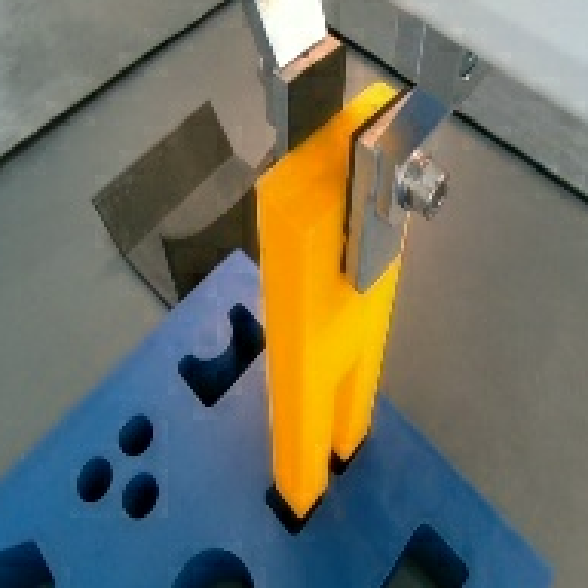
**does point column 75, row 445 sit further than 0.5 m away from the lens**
nope

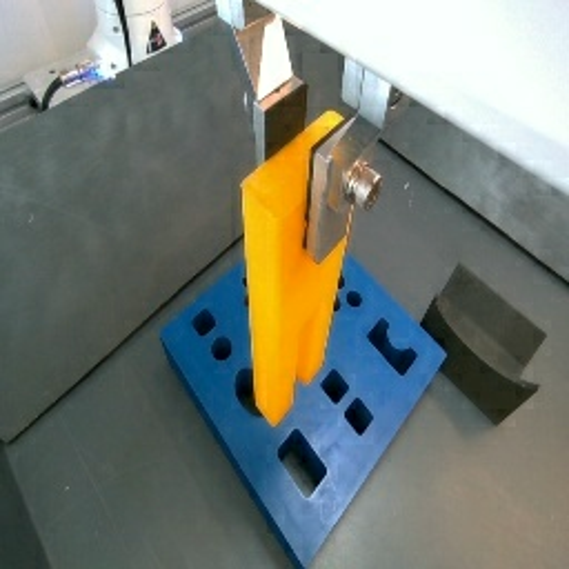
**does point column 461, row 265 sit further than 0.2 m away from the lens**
yep

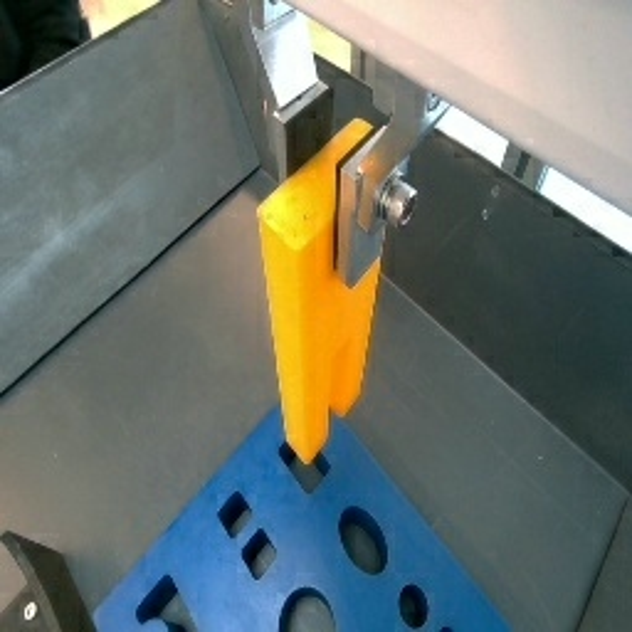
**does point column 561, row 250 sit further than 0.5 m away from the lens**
nope

